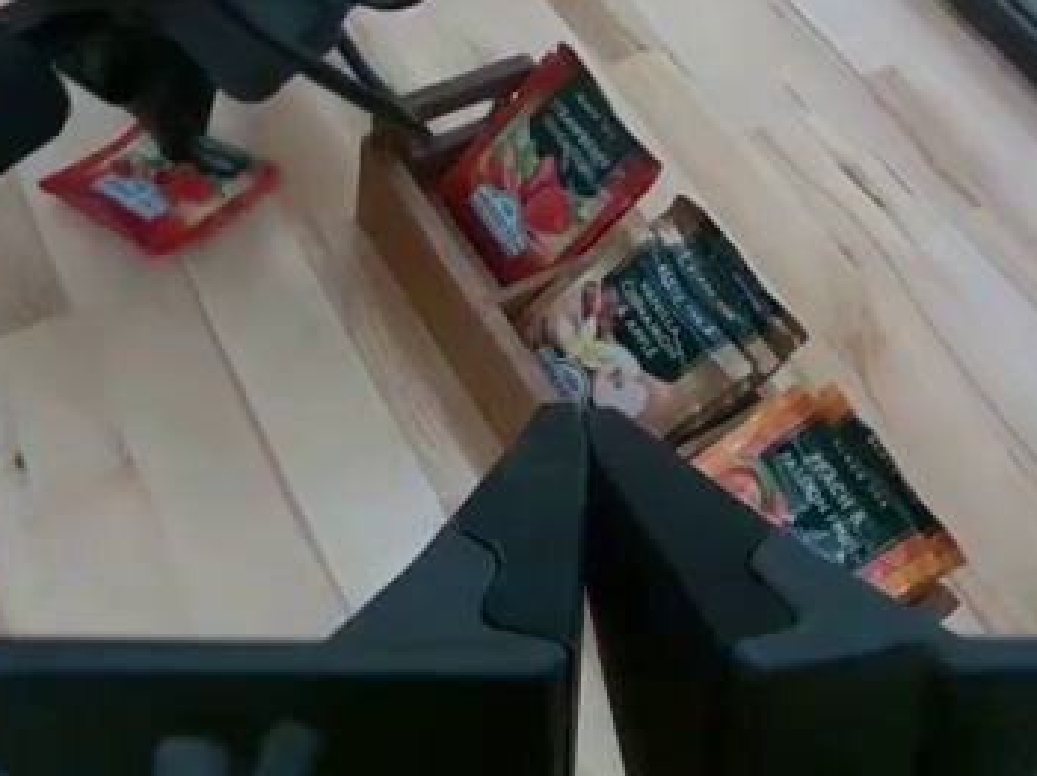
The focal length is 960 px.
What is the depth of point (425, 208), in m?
0.350
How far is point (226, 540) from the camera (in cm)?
31.8
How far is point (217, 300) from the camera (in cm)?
36.6
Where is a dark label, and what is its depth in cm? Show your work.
Position in the image: (579, 134)
Endpoints: (549, 94), (611, 177)
Apparent size = √((611 - 549)² + (177 - 94)²) = 104 px
Actual size ≈ 4.0 cm
Depth = focal length × actual size / apparent size = 960 × 4.0 / 104 = 36.9 cm
